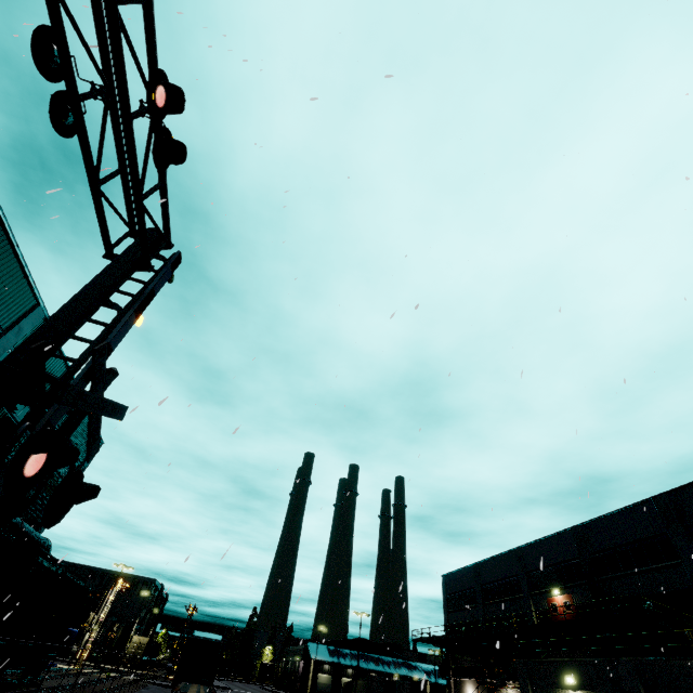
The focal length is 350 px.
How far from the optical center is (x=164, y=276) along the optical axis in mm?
6148

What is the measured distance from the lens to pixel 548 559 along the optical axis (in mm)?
32719

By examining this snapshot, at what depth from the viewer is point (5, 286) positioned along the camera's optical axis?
54.9ft

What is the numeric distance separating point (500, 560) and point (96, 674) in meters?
44.2

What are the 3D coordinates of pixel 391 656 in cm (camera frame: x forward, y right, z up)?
(7412, 961, -6637)

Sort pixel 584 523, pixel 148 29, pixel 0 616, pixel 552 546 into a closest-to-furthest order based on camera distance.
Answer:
1. pixel 148 29
2. pixel 0 616
3. pixel 584 523
4. pixel 552 546

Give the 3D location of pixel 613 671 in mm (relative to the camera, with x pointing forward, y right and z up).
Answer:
(17750, 13673, -16668)

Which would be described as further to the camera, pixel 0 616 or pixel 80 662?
pixel 80 662

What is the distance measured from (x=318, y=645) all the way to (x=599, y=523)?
225 feet

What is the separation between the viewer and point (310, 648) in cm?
6938

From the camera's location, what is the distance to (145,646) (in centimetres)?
5969

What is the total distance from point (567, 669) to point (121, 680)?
40.0 meters

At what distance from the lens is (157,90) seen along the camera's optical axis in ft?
17.3

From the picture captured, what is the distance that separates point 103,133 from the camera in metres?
6.10

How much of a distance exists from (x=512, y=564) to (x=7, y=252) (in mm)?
47935

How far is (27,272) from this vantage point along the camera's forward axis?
57.1 ft

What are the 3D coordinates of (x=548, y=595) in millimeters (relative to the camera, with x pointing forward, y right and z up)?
(31609, 18422, -22670)

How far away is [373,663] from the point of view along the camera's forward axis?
69.6m

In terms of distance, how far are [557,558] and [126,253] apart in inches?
1594

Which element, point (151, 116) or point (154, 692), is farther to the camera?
point (154, 692)

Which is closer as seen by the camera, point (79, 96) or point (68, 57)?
point (68, 57)

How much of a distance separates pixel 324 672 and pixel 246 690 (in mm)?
15538

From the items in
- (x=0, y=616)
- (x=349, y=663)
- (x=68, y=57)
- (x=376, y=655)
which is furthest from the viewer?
(x=376, y=655)
